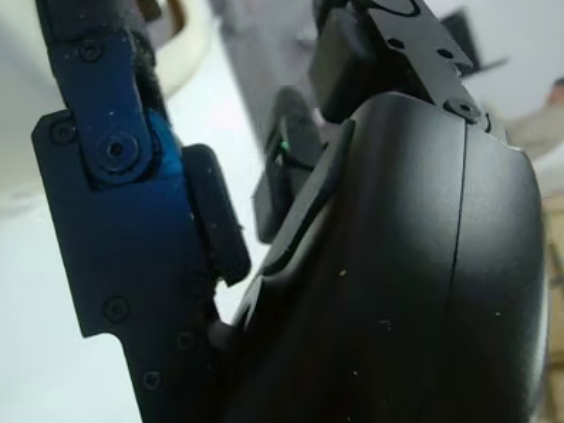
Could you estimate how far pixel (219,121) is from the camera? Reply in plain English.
That's 50.5 centimetres.
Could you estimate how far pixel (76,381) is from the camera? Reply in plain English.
That's 26.9 centimetres.
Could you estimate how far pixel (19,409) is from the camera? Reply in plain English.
That's 23.3 centimetres.
